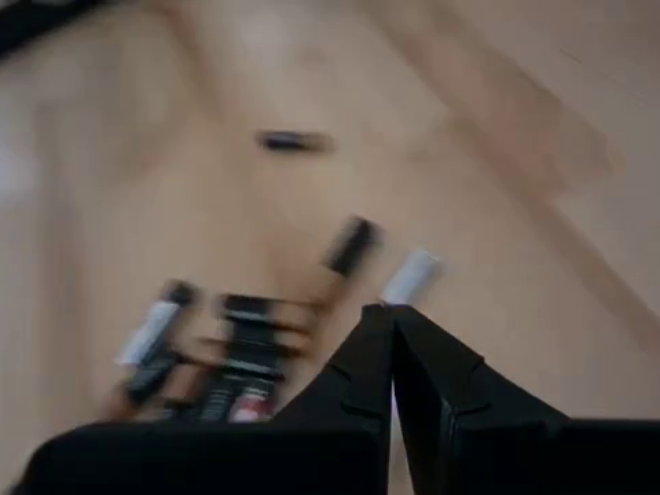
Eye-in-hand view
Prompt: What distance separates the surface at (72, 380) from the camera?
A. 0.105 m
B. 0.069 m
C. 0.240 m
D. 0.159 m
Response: C

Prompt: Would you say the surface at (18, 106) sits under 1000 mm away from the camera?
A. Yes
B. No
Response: A

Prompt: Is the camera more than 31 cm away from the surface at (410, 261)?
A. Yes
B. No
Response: B

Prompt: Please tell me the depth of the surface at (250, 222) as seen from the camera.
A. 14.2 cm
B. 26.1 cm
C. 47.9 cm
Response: B

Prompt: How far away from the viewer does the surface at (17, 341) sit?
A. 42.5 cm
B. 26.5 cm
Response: B

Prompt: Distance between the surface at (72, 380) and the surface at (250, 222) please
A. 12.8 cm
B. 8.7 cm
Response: A

